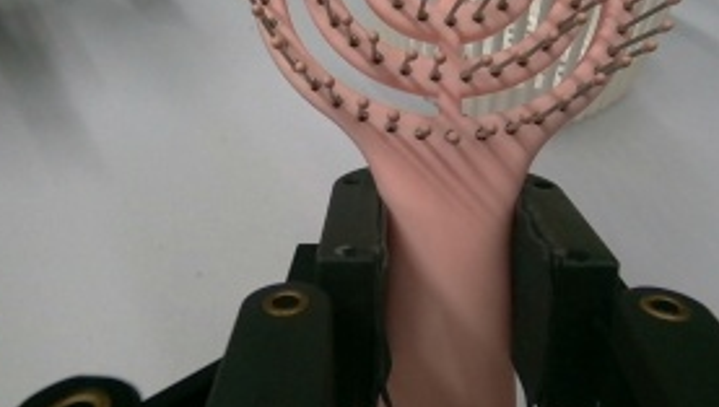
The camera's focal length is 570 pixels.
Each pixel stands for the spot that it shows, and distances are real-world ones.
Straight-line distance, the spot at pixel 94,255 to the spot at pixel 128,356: 51 mm.
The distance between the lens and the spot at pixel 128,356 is 217 mm.
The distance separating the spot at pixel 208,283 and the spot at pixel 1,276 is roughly 89 mm.
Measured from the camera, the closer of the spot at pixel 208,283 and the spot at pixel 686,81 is the spot at pixel 208,283.
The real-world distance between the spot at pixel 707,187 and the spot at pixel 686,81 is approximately 69 mm.
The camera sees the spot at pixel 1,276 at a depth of 242 mm.
